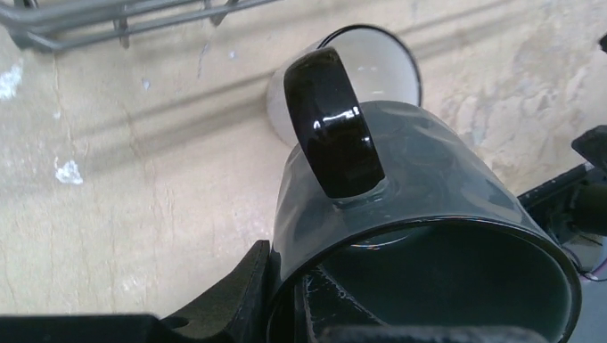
Would you say the point at column 254, row 304 or the point at column 217, row 271 is farther from the camera?
[A] the point at column 217, row 271
[B] the point at column 254, row 304
[A]
Please report the distance between the lens and the point at column 545, row 159.
[A] 66.4 centimetres
[B] 32.7 centimetres
[C] 46.6 centimetres
[D] 22.9 centimetres
[C]
what is distance between the point at column 253, row 254 and the point at column 281, row 112
[A] 3.6 centimetres
[B] 6.4 centimetres
[C] 20.6 centimetres
[D] 11.5 centimetres
[C]
